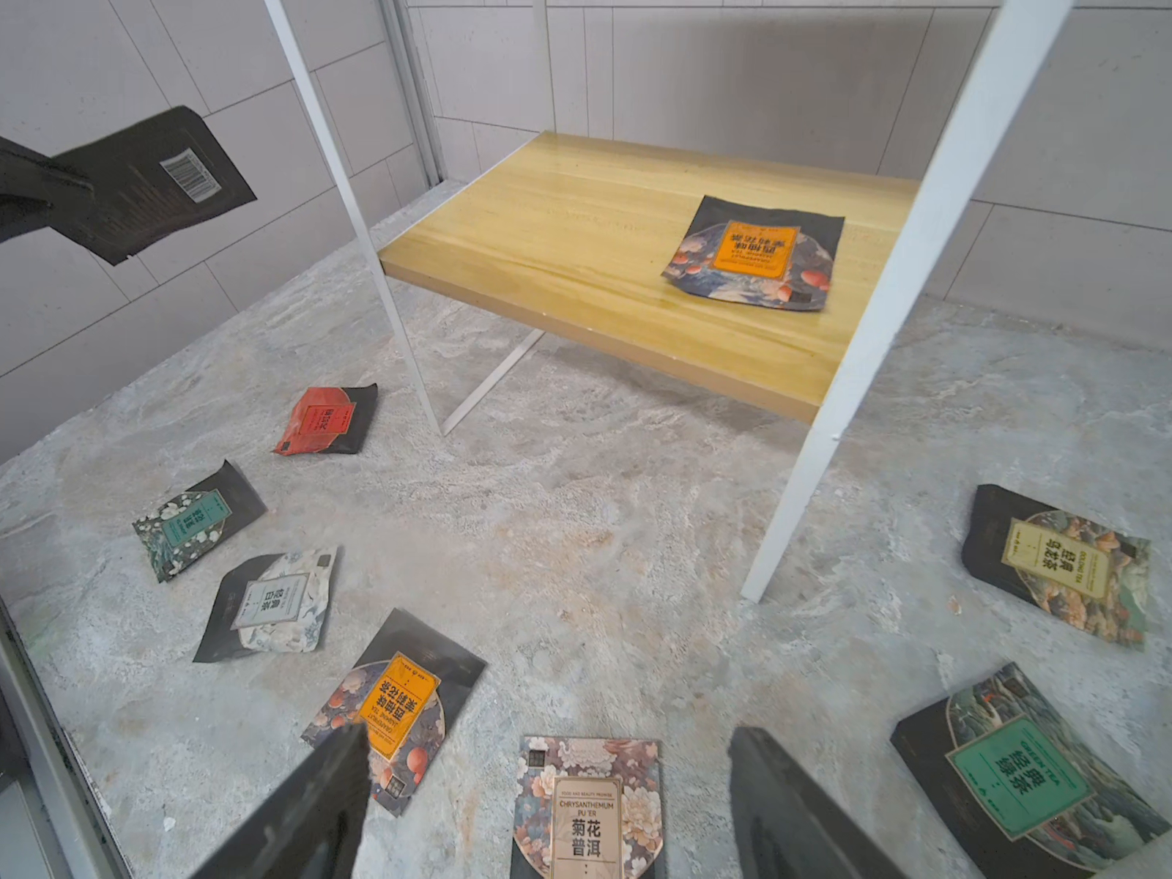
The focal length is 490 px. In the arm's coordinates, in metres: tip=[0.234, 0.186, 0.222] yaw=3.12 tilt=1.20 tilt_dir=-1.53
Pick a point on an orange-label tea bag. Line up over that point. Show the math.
Orange-label tea bag: at (395, 704)
Going straight down, the gripper lands at: (605, 868)
Gap right in the image ≈ -0.127 m
Gap up in the image ≈ 0.077 m
Image right, in the arm's axes = (cos(yaw), sin(yaw)) = (cos(3.12), sin(3.12)) = (-1.000, 0.022)
Image up, in the arm's axes = (-sin(yaw), cos(yaw)) = (-0.022, -1.000)
Move = gap right * image right + gap up * image up = -0.127 * (-1.000, 0.022) + 0.077 * (-0.022, -1.000) = (0.125, -0.080) m
New position = tip + move = (0.234, 0.186) + (0.125, -0.080) = (0.359, 0.106) m
Length of the move = sqrt(0.125^2 + (-0.080)^2) = 0.148 m
Lined up already (within 0.02 m)? 0.148 >= 0.02, so no
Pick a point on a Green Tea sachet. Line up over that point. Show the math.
Green Tea sachet: at (1021, 775)
Going straight down, the gripper lands at: (605, 868)
Gap right in the image ≈ 0.212 m
Gap up in the image ≈ 0.035 m
Image right, in the arm's axes = (cos(yaw), sin(yaw)) = (cos(3.12), sin(3.12)) = (-1.000, 0.022)
Image up, in the arm's axes = (-sin(yaw), cos(yaw)) = (-0.022, -1.000)
Move = gap right * image right + gap up * image up = 0.212 * (-1.000, 0.022) + 0.035 * (-0.022, -1.000) = (-0.213, -0.030) m
New position = tip + move = (0.234, 0.186) + (-0.213, -0.030) = (0.021, 0.156) m
Length of the move = sqrt((-0.213)^2 + (-0.030)^2) = 0.215 m
Lined up already (within 0.02 m)? 0.215 >= 0.02, so no
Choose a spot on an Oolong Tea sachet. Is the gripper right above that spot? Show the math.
Oolong Tea sachet: at (1055, 565)
Going straight down, the gripper lands at: (605, 868)
Gap right in the image ≈ 0.291 m
Gap up in the image ≈ 0.141 m
Image right, in the arm's axes = (cos(yaw), sin(yaw)) = (cos(3.12), sin(3.12)) = (-1.000, 0.022)
Image up, in the arm's axes = (-sin(yaw), cos(yaw)) = (-0.022, -1.000)
Move = gap right * image right + gap up * image up = 0.291 * (-1.000, 0.022) + 0.141 * (-0.022, -1.000) = (-0.294, -0.135) m
New position = tip + move = (0.234, 0.186) + (-0.294, -0.135) = (-0.060, 0.051) m
Length of the move = sqrt((-0.294)^2 + (-0.135)^2) = 0.324 m
Lined up (within 0.02 m)? 0.324 >= 0.02, so no
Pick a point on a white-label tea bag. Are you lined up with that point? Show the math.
White-label tea bag: at (270, 606)
Going straight down, the gripper lands at: (605, 868)
Gap right in the image ≈ -0.236 m
Gap up in the image ≈ 0.143 m
Image right, in the arm's axes = (cos(yaw), sin(yaw)) = (cos(3.12), sin(3.12)) = (-1.000, 0.022)
Image up, in the arm's axes = (-sin(yaw), cos(yaw)) = (-0.022, -1.000)
Move = gap right * image right + gap up * image up = -0.236 * (-1.000, 0.022) + 0.143 * (-0.022, -1.000) = (0.233, -0.148) m
New position = tip + move = (0.234, 0.186) + (0.233, -0.148) = (0.467, 0.038) m
Length of the move = sqrt(0.233^2 + (-0.148)^2) = 0.276 m
Lined up (within 0.02 m)? 0.276 >= 0.02, so no
